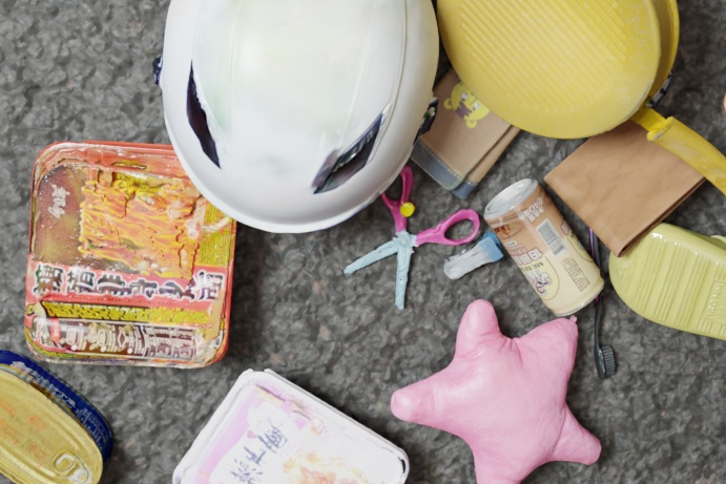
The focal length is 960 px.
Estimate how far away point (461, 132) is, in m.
0.839
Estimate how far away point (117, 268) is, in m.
0.768
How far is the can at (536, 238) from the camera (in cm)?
86.0
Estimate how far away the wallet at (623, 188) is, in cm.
85.5
